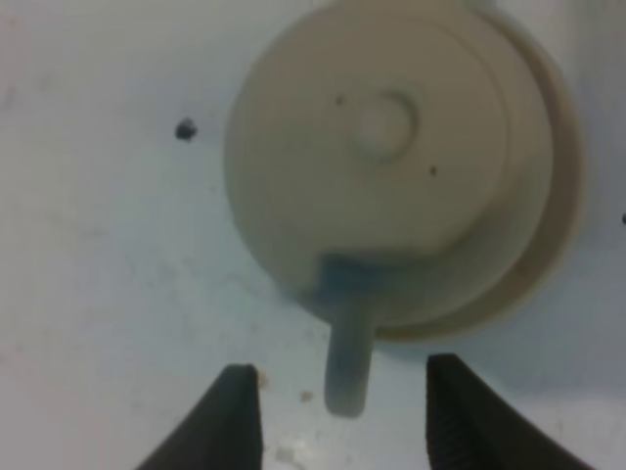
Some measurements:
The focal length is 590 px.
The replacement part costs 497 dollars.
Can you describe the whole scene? A round, pale grey-beige object with a small raised knob and a short stick-like part lies on a whitish, speckled surface. Two dark gripper fingers reach in from the bottom of the view. The picture is rather blurry.
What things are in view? A round pale object with a stick-like part, two dark gripper fingers, a speckled whitish surface
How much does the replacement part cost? It costs 497 dollars.
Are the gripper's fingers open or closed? The gripper's fingers are open.
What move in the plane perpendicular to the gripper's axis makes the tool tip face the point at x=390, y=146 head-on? 1.5 cm right; 4.2 cm up
